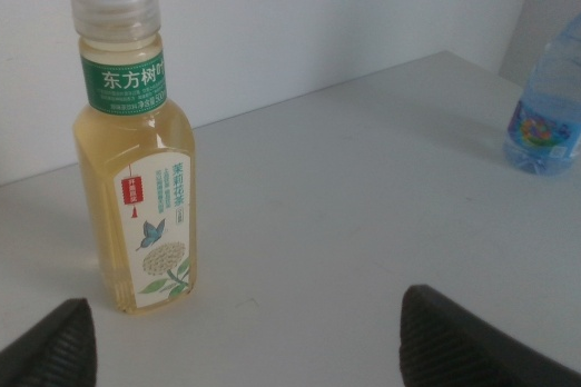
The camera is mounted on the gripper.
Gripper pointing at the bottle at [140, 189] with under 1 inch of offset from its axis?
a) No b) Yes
a
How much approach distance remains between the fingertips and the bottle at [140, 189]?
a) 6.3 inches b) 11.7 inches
a
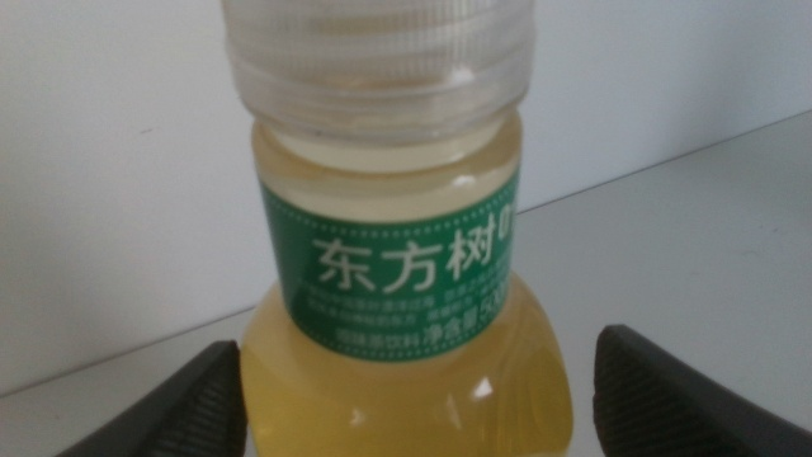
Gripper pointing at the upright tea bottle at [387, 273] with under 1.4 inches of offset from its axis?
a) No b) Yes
a
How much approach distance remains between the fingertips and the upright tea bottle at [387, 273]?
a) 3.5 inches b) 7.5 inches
b
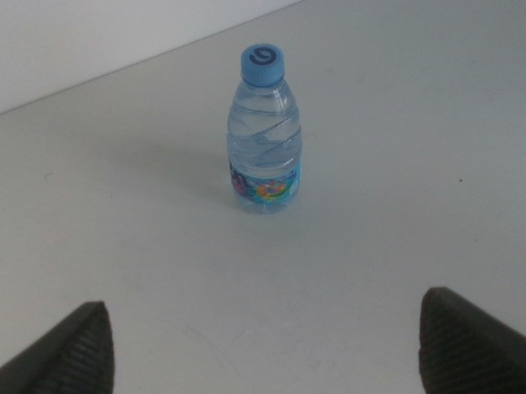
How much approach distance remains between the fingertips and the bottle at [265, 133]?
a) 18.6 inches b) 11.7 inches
b
